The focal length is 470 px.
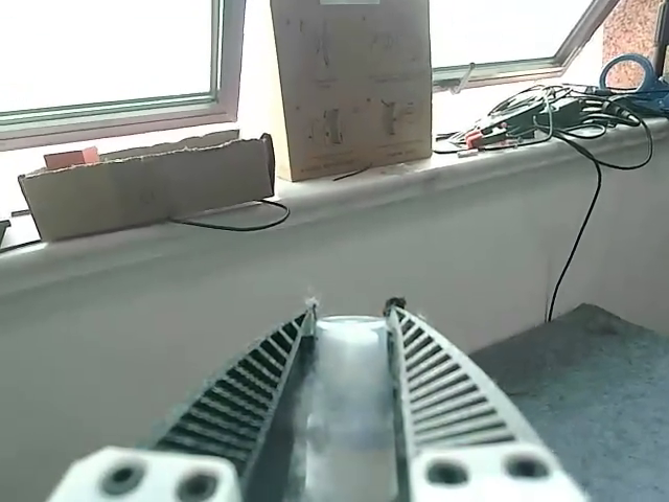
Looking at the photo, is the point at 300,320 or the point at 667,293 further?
the point at 667,293

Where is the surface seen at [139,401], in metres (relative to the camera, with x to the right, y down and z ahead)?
(-0.178, 0.137, 0.434)

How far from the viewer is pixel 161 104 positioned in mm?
832

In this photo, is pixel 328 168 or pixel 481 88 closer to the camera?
pixel 328 168

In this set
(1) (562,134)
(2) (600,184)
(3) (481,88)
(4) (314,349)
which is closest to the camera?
(4) (314,349)

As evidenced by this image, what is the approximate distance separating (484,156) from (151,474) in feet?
1.743

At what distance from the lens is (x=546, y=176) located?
616mm

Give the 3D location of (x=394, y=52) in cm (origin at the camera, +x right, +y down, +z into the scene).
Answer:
(6.5, -21.1, 50.5)

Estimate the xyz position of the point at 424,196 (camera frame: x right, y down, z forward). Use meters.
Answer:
(0.103, -0.062, 0.534)

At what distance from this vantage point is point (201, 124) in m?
0.877

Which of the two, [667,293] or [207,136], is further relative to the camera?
[667,293]

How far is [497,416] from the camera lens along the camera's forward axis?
8.9 cm

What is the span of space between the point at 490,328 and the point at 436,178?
25.0cm

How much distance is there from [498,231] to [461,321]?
125 mm

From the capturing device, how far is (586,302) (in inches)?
28.80

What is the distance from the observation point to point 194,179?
371mm

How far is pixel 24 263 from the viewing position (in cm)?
34.9

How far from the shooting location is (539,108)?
612mm

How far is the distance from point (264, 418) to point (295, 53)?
16.99 inches

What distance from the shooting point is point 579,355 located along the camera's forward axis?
0.602m

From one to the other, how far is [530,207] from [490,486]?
23.73 inches

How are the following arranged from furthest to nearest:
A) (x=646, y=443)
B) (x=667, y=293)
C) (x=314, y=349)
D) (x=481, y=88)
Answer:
(x=481, y=88)
(x=667, y=293)
(x=646, y=443)
(x=314, y=349)

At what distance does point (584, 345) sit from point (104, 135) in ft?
2.650
